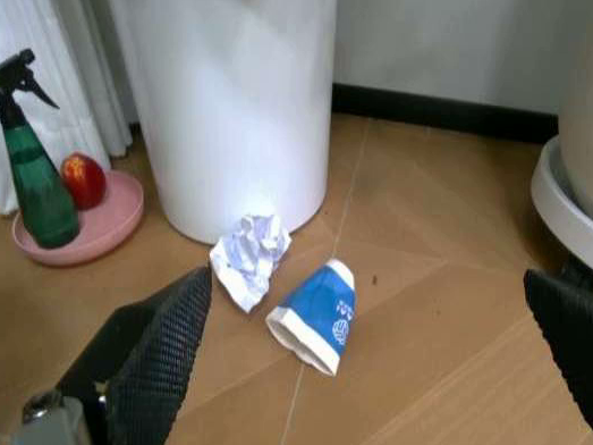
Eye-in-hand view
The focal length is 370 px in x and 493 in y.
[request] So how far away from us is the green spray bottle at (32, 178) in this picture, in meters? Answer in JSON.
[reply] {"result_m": 0.585}
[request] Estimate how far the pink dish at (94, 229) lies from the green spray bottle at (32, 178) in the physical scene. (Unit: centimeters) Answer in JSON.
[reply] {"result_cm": 10.7}
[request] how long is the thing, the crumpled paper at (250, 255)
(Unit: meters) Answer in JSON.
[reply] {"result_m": 0.134}
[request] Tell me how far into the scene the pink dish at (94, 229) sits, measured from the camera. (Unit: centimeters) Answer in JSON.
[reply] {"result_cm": 65.7}
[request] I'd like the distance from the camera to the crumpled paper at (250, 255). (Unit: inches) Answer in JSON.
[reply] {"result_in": 22.7}
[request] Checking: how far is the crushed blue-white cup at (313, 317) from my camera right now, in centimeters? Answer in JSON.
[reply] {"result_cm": 51.4}
